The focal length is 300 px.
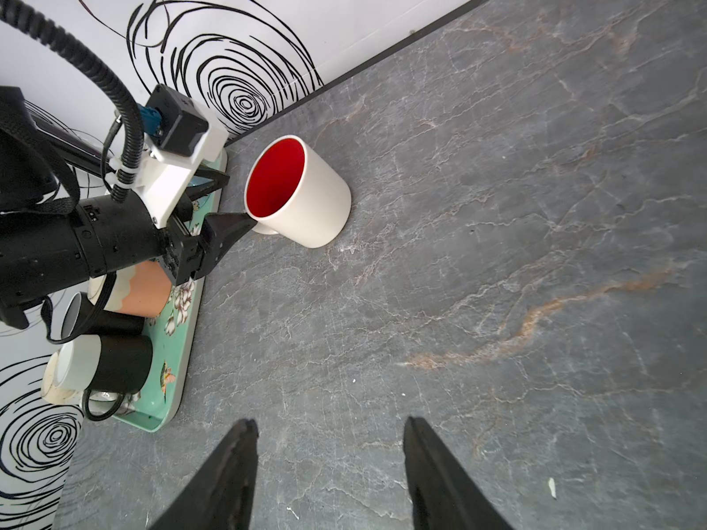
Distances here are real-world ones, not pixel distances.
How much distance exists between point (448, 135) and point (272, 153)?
0.565 ft

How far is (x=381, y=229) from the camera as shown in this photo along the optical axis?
292mm

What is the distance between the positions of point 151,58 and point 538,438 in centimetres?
63.1

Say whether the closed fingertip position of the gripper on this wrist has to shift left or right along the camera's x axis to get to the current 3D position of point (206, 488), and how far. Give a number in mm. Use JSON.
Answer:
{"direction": "left", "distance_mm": 23}

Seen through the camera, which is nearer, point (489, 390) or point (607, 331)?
point (607, 331)

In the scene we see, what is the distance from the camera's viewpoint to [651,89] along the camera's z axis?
0.21m

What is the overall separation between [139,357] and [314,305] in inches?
13.33

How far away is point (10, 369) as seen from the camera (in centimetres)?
51.7

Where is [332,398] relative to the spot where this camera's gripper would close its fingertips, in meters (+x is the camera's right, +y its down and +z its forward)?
(-0.012, 0.064, 0.176)

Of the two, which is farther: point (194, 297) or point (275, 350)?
point (194, 297)

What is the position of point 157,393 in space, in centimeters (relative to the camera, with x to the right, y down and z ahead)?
(-29.4, 18.0, 42.2)

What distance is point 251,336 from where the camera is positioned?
0.35 metres

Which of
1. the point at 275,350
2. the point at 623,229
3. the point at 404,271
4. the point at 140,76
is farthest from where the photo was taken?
the point at 140,76

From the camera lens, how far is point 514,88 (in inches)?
10.22

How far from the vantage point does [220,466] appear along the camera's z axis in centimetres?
6.9

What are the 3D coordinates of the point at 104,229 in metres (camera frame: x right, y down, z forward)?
(-0.184, -0.025, 0.205)

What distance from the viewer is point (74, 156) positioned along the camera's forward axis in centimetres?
60.9

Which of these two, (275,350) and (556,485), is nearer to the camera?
(556,485)

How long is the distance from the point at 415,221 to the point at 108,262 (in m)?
0.25

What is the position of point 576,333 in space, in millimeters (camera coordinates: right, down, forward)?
(136, 39, 195)

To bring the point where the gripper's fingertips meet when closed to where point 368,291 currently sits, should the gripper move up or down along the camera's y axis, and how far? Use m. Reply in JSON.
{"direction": "up", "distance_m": 0.026}

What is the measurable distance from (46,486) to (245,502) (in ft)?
2.70

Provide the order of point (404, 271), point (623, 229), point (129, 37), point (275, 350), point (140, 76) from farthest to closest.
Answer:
point (140, 76) > point (129, 37) > point (275, 350) > point (404, 271) > point (623, 229)

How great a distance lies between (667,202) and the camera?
0.19 m

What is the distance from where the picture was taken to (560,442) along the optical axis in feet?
0.60

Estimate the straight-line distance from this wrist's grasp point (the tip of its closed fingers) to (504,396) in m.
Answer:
0.16

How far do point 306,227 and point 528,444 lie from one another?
22.6 cm
